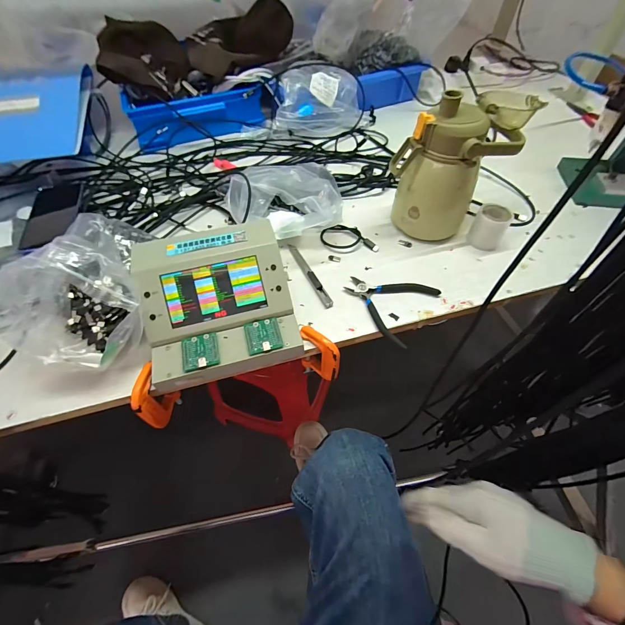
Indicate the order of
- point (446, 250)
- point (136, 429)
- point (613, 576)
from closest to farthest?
1. point (613, 576)
2. point (446, 250)
3. point (136, 429)

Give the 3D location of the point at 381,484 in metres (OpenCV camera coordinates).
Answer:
(0.086, 0.216, 0.401)

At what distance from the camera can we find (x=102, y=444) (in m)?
1.084

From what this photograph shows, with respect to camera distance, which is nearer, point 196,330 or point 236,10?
point 196,330

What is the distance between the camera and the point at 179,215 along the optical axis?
1.769 ft

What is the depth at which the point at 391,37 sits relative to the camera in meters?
0.697

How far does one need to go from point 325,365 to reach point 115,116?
0.740 metres

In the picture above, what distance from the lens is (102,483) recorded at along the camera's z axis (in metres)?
1.097

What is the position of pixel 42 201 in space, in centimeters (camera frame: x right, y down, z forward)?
(-44.8, -18.4, 53.1)

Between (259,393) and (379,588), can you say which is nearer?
(379,588)

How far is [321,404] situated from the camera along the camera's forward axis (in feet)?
3.266

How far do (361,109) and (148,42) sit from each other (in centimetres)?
46.3

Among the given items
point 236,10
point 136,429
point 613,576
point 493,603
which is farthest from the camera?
point 136,429

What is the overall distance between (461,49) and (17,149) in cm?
121.7

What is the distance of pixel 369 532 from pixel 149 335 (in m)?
0.340

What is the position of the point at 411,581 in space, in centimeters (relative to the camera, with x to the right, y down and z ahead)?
(11.5, 31.0, 37.0)

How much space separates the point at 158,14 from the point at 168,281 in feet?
3.739

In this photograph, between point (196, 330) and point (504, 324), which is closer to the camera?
point (196, 330)

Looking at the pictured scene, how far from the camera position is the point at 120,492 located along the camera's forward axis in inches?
44.56

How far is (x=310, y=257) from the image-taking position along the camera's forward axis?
0.481 metres

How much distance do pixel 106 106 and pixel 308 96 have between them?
44.9 cm

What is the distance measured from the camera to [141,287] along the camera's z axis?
14.03 inches

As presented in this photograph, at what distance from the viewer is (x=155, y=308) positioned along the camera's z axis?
1.184 feet
